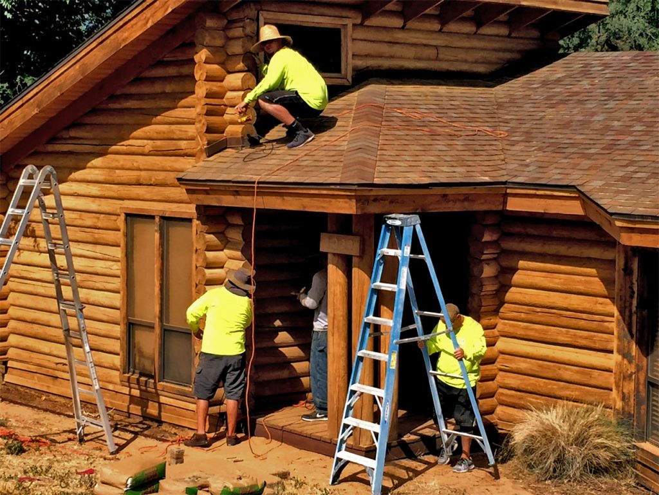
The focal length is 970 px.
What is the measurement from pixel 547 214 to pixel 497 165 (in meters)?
0.78

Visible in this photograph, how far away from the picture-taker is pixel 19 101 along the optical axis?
41.8ft

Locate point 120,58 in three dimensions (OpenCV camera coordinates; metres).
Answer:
(-2.58, -2.33, 11.97)

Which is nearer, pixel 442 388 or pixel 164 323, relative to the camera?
pixel 442 388

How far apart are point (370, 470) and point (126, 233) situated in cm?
475

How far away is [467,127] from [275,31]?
2582mm

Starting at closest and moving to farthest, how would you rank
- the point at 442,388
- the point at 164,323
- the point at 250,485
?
the point at 250,485 < the point at 442,388 < the point at 164,323

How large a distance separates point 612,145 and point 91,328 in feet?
23.1

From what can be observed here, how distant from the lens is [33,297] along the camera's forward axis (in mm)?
13828

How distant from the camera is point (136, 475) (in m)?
8.64

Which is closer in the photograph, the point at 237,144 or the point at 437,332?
the point at 437,332

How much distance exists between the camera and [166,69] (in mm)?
11883

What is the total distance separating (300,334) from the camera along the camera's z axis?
38.7ft

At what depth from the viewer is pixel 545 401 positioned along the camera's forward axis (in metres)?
10.7

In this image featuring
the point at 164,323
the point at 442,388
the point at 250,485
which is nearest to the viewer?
the point at 250,485

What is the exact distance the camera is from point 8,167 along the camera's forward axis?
45.5 feet

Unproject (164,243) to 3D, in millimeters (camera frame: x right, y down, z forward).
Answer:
(-2012, -51, 11797)

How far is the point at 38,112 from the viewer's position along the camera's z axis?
1263 cm

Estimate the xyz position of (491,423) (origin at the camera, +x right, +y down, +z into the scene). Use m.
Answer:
(1.87, 2.02, 11.16)

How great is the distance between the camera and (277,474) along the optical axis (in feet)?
31.5

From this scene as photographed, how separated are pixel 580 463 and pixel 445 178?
10.3 ft

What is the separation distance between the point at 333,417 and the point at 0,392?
5948 millimetres

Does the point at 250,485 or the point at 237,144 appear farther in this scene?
the point at 237,144
